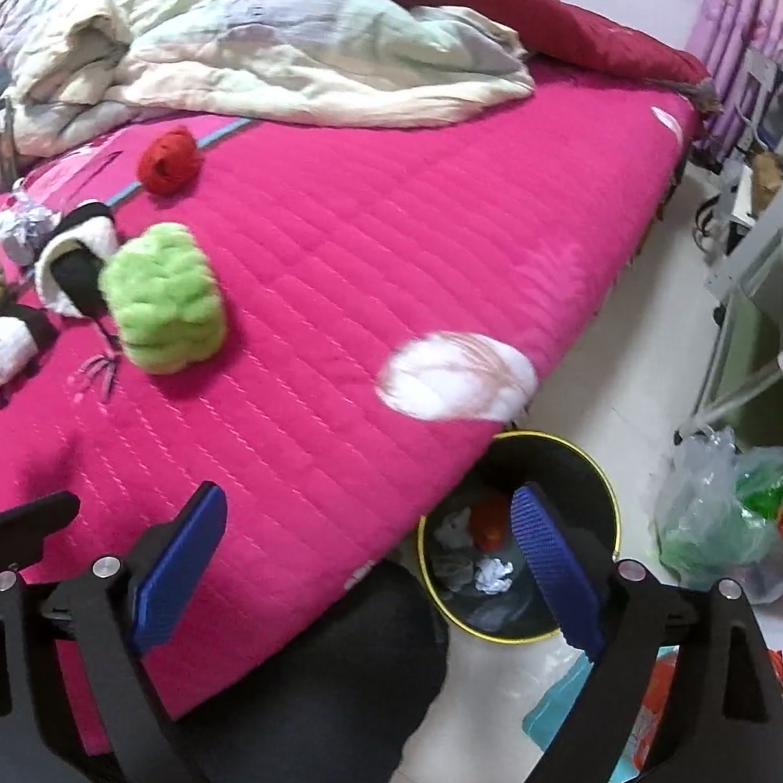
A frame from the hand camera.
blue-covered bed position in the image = Not in the image.
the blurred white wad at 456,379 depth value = 216 millimeters.
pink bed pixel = 378,229
